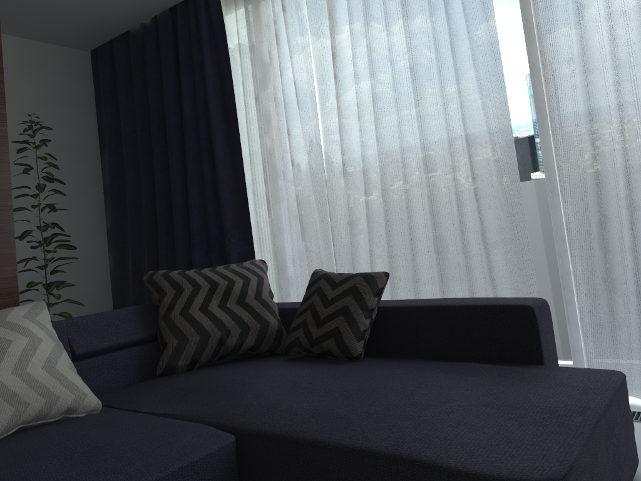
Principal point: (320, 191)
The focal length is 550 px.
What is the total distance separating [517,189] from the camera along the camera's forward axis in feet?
8.43

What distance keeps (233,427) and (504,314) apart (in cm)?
100

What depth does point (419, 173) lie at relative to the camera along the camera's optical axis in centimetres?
292

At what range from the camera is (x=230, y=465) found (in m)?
1.50

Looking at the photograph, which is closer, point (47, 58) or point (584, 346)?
point (584, 346)

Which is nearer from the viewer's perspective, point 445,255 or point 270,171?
point 445,255

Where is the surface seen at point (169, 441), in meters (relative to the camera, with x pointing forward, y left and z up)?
(1.51, 0.41, -0.68)

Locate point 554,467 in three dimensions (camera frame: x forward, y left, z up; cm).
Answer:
(113, -48, -57)

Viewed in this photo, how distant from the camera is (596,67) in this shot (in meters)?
2.32

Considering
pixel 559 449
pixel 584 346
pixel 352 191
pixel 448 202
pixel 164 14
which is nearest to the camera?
pixel 559 449

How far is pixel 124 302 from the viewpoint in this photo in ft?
14.4

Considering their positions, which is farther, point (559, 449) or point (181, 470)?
point (181, 470)

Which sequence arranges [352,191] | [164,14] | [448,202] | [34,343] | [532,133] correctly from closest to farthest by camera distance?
[34,343], [532,133], [448,202], [352,191], [164,14]

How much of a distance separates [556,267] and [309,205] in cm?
142

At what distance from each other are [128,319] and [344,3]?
2.07 meters

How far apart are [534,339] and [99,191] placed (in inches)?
144

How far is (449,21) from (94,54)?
3.16 meters

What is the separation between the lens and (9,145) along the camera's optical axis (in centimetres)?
399

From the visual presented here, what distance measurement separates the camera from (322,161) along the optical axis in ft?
10.7

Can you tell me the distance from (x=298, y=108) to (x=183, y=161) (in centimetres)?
107

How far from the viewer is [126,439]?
1.53 meters

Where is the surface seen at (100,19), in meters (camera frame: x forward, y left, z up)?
(4.01, 1.60, 1.24)

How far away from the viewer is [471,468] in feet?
3.85
